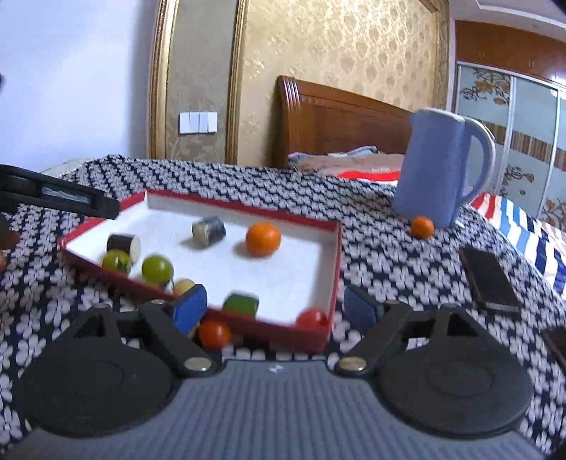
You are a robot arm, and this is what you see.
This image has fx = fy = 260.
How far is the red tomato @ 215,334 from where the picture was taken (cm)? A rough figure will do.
It's about 19 centimeters away.
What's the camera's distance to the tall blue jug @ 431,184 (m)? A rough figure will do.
Somewhere near 0.45 meters.
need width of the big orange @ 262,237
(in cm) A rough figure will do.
Somewhere near 4 centimeters.
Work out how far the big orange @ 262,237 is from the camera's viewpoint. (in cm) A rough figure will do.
About 31 centimeters.
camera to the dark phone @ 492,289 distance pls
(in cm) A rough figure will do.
The depth is 26 centimeters.
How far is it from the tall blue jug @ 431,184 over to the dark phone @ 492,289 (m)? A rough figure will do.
The distance is about 0.25 meters.
